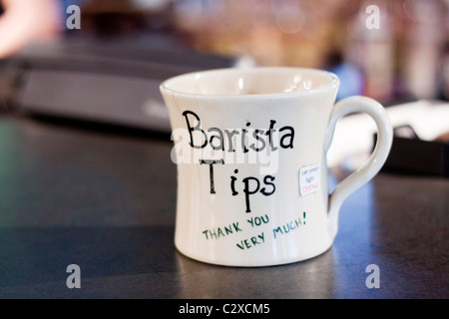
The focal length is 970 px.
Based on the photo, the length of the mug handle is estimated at 71 millimeters.
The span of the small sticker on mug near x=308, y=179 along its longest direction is 15 millimeters.
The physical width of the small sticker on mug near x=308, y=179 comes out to 10 millimeters.
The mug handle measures 31 millimeters across.
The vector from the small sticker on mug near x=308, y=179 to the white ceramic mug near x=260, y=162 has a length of 28 millimeters.
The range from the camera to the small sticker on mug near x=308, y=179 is 468 millimeters.
